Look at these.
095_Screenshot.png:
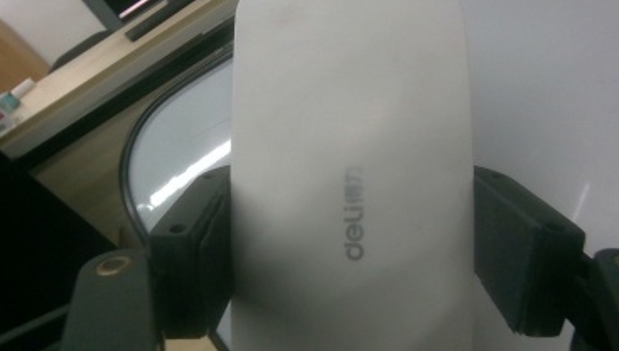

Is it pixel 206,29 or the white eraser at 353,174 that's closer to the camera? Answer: white eraser at 353,174
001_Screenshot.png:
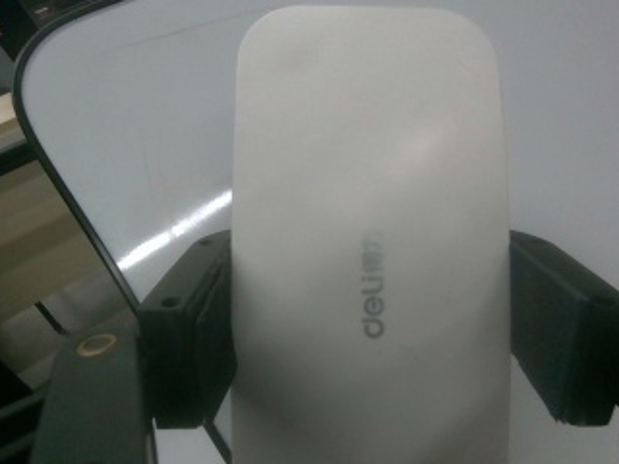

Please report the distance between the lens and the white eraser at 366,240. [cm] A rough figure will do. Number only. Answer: 9
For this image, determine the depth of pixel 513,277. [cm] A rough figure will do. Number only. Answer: 9
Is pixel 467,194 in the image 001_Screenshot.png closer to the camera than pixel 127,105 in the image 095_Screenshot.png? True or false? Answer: True
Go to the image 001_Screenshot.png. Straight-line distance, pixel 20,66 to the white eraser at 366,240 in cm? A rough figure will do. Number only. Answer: 14
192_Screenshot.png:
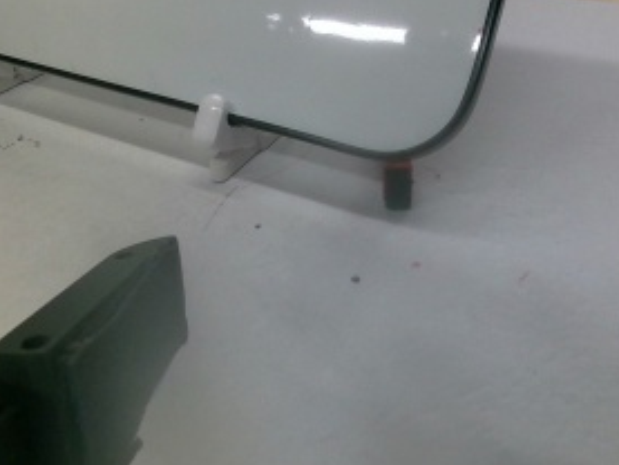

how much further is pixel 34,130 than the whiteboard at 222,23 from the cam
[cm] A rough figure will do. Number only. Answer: 6
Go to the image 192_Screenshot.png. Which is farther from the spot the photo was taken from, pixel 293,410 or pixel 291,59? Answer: pixel 291,59
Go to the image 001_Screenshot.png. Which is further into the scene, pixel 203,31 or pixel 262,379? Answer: pixel 203,31
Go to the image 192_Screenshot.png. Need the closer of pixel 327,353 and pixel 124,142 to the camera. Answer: pixel 327,353
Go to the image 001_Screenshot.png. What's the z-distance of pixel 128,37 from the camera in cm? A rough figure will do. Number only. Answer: 16
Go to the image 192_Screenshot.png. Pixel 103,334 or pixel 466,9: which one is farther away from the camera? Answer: pixel 466,9
